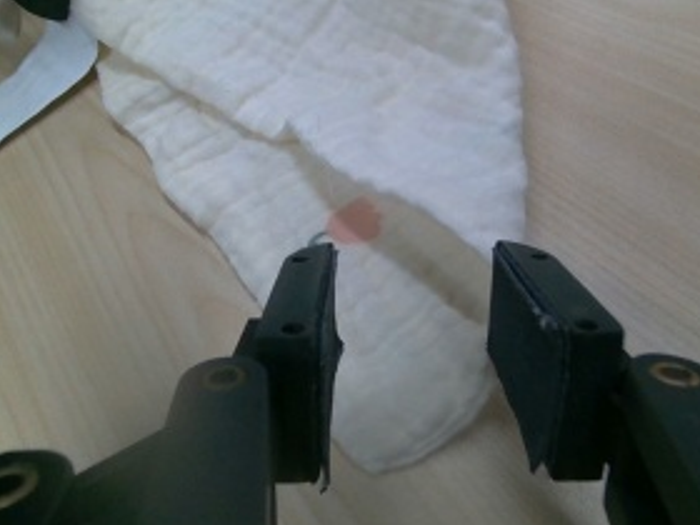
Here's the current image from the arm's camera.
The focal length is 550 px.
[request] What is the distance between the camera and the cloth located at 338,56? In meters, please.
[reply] 0.17 meters
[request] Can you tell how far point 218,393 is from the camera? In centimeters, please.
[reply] 6 centimeters
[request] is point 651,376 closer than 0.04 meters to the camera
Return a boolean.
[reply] false
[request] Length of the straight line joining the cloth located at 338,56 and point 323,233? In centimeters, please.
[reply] 7 centimeters
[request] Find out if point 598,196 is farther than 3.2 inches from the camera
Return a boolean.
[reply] true
